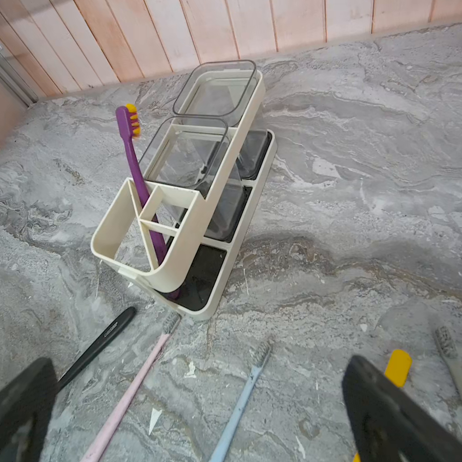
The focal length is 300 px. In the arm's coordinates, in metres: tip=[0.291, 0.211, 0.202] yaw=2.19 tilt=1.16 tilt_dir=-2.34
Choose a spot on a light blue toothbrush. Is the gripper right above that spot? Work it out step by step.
Light blue toothbrush: at (239, 399)
Where the gripper would land: (295, 423)
Gap right in the picture ≈ -0.042 m
Gap up in the picture ≈ 0.017 m
Picture right, in the arm's axes = (cos(yaw), sin(yaw)) = (cos(2.19), sin(2.19)) = (-0.580, 0.814)
Picture up, in the arm's axes = (-sin(yaw), cos(yaw)) = (-0.814, -0.580)
Move = gap right · picture right + gap up · picture up = -0.042 · (-0.580, 0.814) + 0.017 · (-0.814, -0.580) = (0.011, -0.044) m
Target = tip + move = (0.291, 0.211) + (0.011, -0.044) = (0.302, 0.167) m
Distance to move = √(0.011² + (-0.044)²) = 0.045 m
Lined up (within 0.02 m)? 0.045 ≥ 0.02, so no
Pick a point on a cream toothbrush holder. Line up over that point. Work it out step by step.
Cream toothbrush holder: at (112, 213)
Where the gripper would land: (295, 423)
Gap right in the picture ≈ -0.117 m
Gap up in the picture ≈ 0.140 m
Picture right, in the arm's axes = (cos(yaw), sin(yaw)) = (cos(2.19), sin(2.19)) = (-0.580, 0.814)
Picture up, in the arm's axes = (-sin(yaw), cos(yaw)) = (-0.814, -0.580)
Move = gap right · picture right + gap up · picture up = -0.117 · (-0.580, 0.814) + 0.140 · (-0.814, -0.580) = (-0.046, -0.176) m
Target = tip + move = (0.291, 0.211) + (-0.046, -0.176) = (0.245, 0.035) m
Distance to move = √((-0.046)² + (-0.176)²) = 0.182 m
Lined up before moving (within 0.02 m)? 0.182 ≥ 0.02, so no
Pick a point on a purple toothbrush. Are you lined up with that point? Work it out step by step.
Purple toothbrush: at (134, 162)
Where the gripper would land: (295, 423)
Gap right in the picture ≈ -0.084 m
Gap up in the picture ≈ 0.167 m
Picture right, in the arm's axes = (cos(yaw), sin(yaw)) = (cos(2.19), sin(2.19)) = (-0.580, 0.814)
Picture up, in the arm's axes = (-sin(yaw), cos(yaw)) = (-0.814, -0.580)
Move = gap right · picture right + gap up · picture up = -0.084 · (-0.580, 0.814) + 0.167 · (-0.814, -0.580) = (-0.087, -0.165) m
Target = tip + move = (0.291, 0.211) + (-0.087, -0.165) = (0.204, 0.046) m
Distance to move = √((-0.087)² + (-0.165)²) = 0.187 m
Lined up (within 0.02 m)? 0.187 ≥ 0.02, so no
